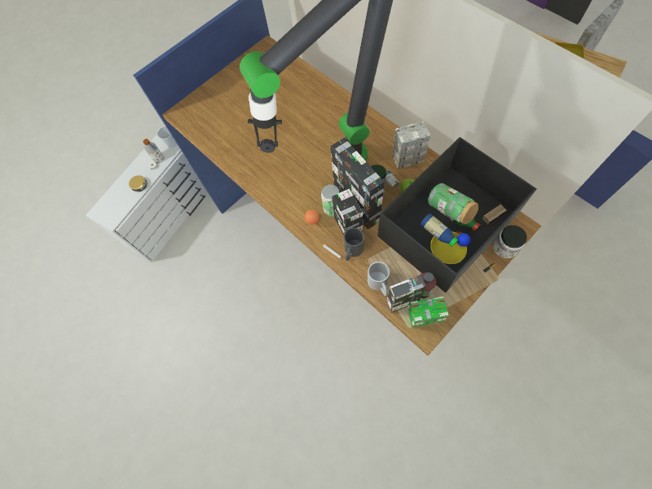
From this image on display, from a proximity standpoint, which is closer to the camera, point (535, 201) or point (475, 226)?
point (475, 226)

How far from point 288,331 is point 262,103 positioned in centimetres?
141.4

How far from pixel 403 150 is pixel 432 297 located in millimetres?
519

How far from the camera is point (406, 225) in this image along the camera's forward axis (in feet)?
4.883

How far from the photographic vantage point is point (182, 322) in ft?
7.640

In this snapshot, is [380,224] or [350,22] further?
[350,22]

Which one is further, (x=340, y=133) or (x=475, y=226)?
(x=340, y=133)

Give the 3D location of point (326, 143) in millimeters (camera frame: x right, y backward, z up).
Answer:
(2, -1656, 396)

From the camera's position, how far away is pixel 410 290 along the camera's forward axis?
3.999ft

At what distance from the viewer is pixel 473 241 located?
1447 millimetres

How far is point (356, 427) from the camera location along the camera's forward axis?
2057 mm

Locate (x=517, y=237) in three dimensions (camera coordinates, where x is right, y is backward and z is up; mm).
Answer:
(610, -1339, 22)

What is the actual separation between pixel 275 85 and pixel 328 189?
43.4 cm

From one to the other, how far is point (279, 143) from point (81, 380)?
1.681 meters

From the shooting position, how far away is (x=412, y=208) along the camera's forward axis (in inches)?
59.59

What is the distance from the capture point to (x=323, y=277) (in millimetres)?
2376

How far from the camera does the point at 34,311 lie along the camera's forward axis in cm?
241.4
